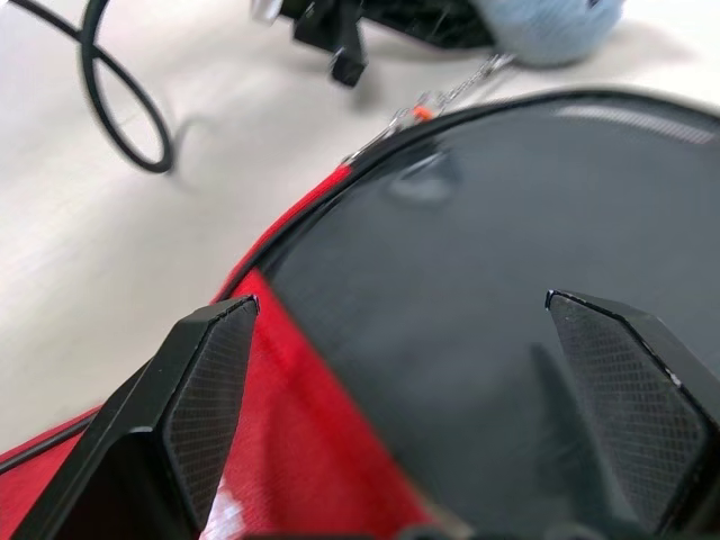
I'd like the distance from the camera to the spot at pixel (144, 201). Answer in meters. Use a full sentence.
Looking through the camera, the spot at pixel (144, 201) is about 0.197 m away.
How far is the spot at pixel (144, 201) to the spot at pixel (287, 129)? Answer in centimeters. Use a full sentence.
Going straight from the spot at pixel (144, 201) to the spot at pixel (287, 129) covers 7.5 cm.
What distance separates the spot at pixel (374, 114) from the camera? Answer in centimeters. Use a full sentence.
Looking through the camera, the spot at pixel (374, 114) is about 21.6 cm away.
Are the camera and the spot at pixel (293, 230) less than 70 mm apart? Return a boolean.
False
